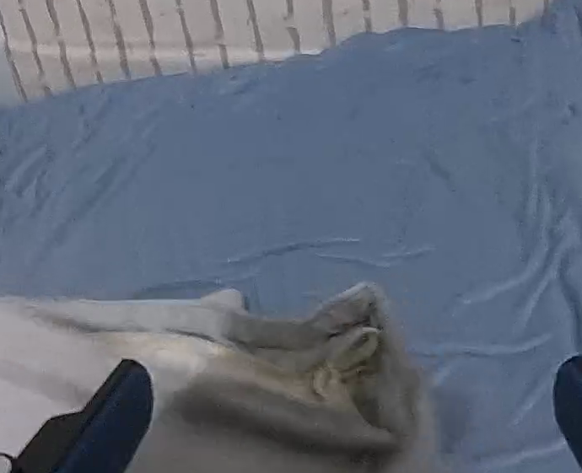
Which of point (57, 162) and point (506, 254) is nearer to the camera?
point (506, 254)

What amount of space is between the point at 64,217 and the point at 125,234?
0.141 m

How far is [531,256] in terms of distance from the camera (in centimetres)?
45.8

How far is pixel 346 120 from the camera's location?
2.472 feet

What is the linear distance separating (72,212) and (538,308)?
63.3cm

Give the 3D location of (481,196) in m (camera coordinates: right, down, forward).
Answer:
(0.212, -0.044, 0.549)

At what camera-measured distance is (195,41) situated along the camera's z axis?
112.1 centimetres

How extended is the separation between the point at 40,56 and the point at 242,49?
53.3 cm

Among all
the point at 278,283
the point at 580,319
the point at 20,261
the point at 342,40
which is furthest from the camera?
the point at 342,40

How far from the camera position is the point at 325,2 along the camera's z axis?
3.431ft

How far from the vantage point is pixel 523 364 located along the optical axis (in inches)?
14.67

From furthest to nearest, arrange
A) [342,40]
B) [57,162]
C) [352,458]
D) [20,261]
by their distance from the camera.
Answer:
[342,40]
[57,162]
[20,261]
[352,458]

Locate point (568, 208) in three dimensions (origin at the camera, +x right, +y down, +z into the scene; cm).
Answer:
(29.5, -2.8, 49.4)

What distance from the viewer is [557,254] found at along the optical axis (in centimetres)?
45.0

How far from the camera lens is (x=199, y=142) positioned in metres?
0.800

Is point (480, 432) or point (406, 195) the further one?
point (406, 195)

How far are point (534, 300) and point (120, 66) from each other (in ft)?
3.539

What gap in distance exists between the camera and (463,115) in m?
0.696

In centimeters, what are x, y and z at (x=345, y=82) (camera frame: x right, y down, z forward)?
(9.0, -26.4, 85.3)

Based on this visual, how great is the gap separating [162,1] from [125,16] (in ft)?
0.328

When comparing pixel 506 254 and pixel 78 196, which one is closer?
pixel 506 254

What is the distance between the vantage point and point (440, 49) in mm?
888

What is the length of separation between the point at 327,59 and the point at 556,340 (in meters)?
0.736
